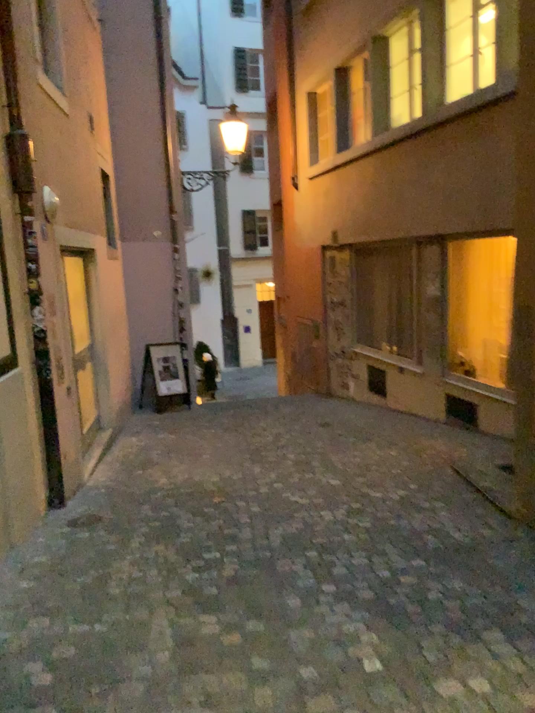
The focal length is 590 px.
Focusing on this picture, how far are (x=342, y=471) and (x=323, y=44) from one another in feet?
10.4

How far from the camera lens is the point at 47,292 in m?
4.66

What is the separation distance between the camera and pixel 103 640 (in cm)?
250

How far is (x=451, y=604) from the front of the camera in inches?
111

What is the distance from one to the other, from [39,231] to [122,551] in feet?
7.98

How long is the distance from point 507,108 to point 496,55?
0.35 m

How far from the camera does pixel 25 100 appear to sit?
173 inches

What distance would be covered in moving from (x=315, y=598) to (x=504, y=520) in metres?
1.56

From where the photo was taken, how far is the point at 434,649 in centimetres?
241

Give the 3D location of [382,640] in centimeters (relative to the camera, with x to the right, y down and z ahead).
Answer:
(48, 122, 249)

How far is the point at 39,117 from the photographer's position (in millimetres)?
4816

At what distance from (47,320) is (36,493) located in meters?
1.36

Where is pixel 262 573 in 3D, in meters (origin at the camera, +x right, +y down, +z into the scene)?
(-0.02, 1.20, 3.15)

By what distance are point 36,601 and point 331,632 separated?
4.74ft

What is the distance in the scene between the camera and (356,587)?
9.81 feet

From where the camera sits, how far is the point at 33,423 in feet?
13.7

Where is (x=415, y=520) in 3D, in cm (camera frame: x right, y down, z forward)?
(95, 110, 381)

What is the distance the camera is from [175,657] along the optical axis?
7.74 feet
